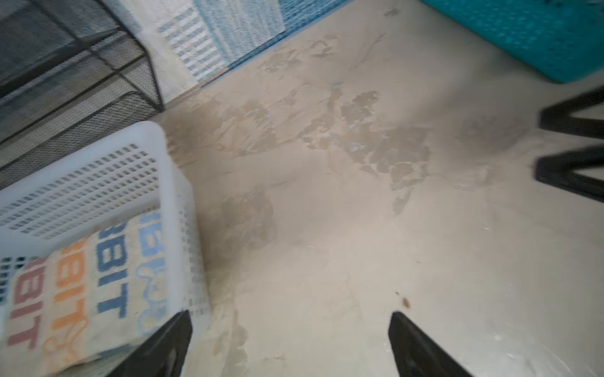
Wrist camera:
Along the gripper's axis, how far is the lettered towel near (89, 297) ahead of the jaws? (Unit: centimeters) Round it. The fingertips would draw level with the lettered towel near (89, 297) after a forward move of 11 centimeters.
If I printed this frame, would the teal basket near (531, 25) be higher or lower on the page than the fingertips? The teal basket near (531, 25) is higher in the frame.
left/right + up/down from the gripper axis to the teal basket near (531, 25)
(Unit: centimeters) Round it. In the tool frame, pointing the fingers straight at the teal basket near (531, 25) calls for a shift of 28 centimeters right and 13 centimeters up.
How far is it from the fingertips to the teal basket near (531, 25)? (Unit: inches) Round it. The teal basket near (531, 25) is located 15 inches from the end effector's fingertips.
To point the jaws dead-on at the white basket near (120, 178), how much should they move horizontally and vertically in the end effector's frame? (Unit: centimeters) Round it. The sideways and vertical offset from the gripper's axis to the white basket near (120, 178) is 23 centimeters left and 4 centimeters down.
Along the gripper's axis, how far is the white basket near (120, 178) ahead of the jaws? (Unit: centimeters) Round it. Ignoring sideways offset, the white basket near (120, 178) is ahead of the fingertips along the approach axis by 21 centimeters.
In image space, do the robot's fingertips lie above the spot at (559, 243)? No.
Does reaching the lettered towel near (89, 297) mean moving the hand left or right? Horizontally, the lettered towel near (89, 297) is offset from the gripper to the left.
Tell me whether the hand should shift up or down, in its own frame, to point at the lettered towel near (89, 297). In the tool frame, the vertical direction toward the lettered towel near (89, 297) is down.
